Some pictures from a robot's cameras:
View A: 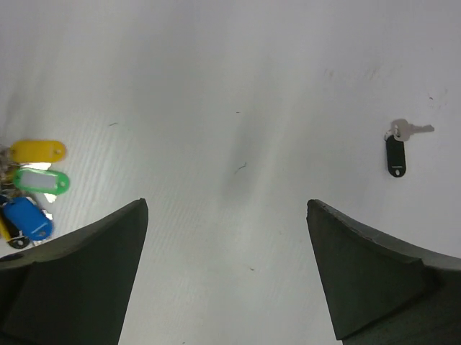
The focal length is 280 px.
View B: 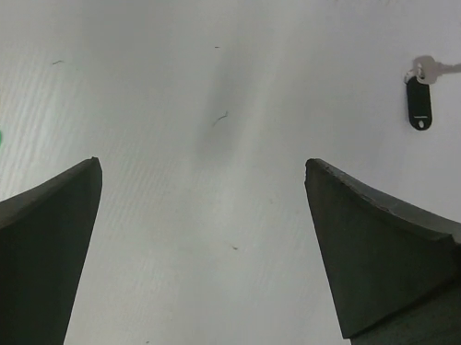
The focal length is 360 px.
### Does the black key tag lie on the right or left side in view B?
right

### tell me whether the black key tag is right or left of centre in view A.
right

